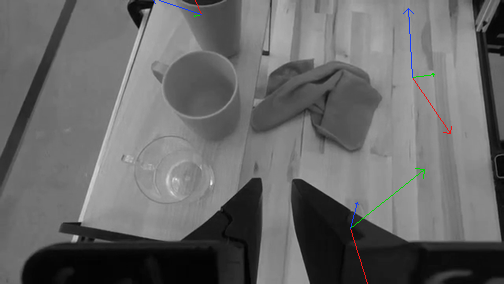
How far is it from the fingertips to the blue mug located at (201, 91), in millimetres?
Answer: 270
